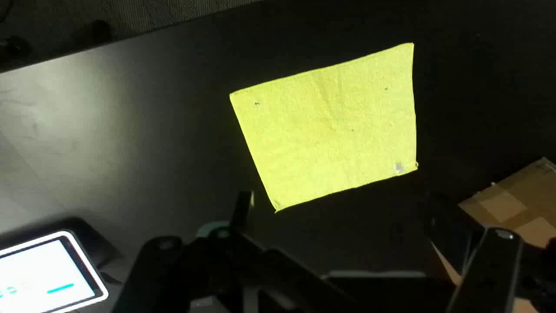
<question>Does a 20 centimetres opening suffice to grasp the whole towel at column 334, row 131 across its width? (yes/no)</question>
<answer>No</answer>
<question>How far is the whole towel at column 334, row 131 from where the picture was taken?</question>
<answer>63.8 centimetres</answer>
